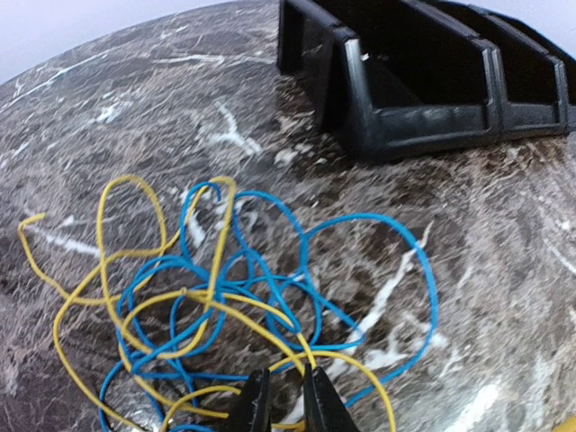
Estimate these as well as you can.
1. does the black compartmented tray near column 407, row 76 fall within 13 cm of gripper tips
nope
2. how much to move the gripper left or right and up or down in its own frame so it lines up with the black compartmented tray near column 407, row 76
right 11.2 cm and up 10.4 cm
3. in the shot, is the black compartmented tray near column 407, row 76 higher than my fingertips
yep
